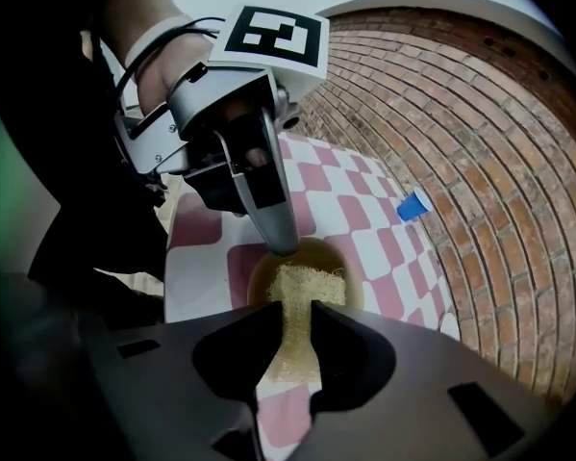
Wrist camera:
Query: depth from camera for the blue cup at [412, 205]
Give it in millimetres.
Result: about 305 mm
Query: Assess if the point at [392, 245] is at a larger distance from the camera than the point at [303, 230]. Return a boolean.
Result: true
Query: Are the camera and the point at [350, 326] separated by more than 25 mm? Return a boolean.
Result: true
